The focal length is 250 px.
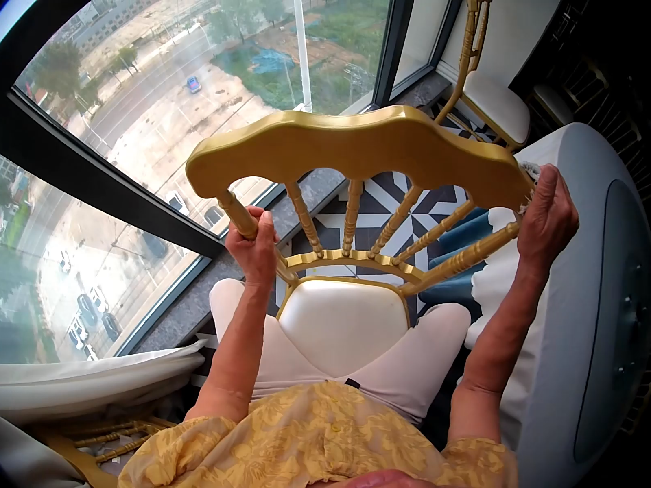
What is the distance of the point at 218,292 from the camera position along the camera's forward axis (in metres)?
0.63

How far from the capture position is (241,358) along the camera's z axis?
0.35 metres

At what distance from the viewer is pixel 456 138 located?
0.665 feet

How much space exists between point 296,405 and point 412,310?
849 millimetres

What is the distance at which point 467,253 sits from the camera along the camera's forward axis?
1.217ft

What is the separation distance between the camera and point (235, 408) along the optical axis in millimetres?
296

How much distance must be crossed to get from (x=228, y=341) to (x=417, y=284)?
0.41 m

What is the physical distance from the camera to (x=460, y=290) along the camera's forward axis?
67.0 centimetres

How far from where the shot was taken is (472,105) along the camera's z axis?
2.659ft

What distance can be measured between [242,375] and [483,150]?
1.459ft

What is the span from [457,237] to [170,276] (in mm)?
1176

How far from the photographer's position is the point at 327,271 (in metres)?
1.12

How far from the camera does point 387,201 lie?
1.15m

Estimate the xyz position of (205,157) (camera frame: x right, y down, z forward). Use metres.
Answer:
(-0.110, -0.080, 0.201)

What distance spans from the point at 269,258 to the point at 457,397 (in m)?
0.38

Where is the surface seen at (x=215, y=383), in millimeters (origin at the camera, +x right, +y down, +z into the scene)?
(-172, 226, 326)

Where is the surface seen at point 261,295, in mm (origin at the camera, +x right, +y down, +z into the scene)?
(-99, 80, 373)
